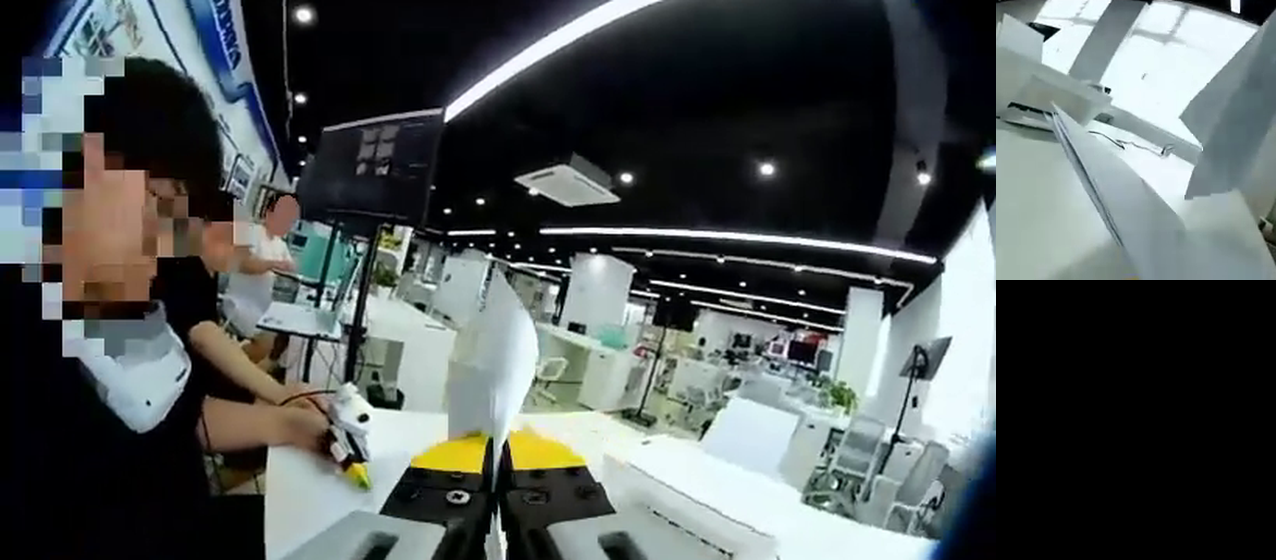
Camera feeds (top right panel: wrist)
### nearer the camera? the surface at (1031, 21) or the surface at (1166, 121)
The surface at (1166, 121).

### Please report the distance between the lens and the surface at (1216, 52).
2.56 m.

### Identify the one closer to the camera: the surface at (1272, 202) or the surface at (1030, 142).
The surface at (1030, 142).

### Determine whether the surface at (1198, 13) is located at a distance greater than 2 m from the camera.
Yes.

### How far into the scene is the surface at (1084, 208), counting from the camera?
0.25 m.

